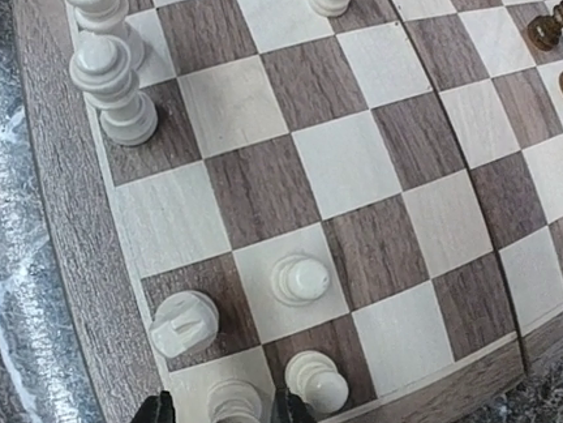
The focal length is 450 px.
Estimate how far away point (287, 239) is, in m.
0.138
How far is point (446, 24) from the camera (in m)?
0.155
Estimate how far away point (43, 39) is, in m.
0.153
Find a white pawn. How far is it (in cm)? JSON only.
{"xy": [104, 76], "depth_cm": 10.1}
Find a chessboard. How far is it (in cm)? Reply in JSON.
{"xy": [396, 140], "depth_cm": 14.5}
